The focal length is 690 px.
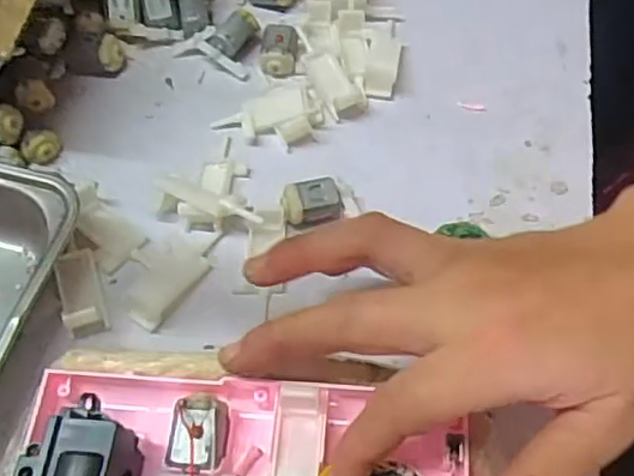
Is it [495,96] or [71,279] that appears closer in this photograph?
[71,279]

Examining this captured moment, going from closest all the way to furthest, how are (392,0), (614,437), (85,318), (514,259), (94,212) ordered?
(614,437), (514,259), (85,318), (94,212), (392,0)

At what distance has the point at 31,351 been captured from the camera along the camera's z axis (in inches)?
12.49

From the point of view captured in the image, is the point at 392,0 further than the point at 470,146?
Yes

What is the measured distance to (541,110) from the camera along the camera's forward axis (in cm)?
37.8

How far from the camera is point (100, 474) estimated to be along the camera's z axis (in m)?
0.23

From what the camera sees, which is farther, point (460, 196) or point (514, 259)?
point (460, 196)

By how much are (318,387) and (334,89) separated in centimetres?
18.3

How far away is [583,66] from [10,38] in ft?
0.98

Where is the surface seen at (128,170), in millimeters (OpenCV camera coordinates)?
(-98, -35, 367)

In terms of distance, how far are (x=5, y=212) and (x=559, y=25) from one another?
32.1 centimetres

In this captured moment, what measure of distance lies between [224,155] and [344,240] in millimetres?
141

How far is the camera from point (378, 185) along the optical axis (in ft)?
1.17

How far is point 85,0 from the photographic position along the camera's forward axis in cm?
39.1

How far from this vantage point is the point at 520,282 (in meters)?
0.23

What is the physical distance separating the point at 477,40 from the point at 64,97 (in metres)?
0.24

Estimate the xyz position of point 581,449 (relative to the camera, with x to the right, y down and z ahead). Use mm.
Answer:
(83, 66, 211)

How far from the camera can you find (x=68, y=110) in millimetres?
379

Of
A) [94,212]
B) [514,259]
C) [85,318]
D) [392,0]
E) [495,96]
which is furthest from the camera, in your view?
[392,0]

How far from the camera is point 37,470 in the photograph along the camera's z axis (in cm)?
24.2

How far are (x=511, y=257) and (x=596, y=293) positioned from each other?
0.108ft

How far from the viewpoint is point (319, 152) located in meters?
0.37

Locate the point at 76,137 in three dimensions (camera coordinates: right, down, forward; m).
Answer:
(-0.126, -0.053, 0.373)
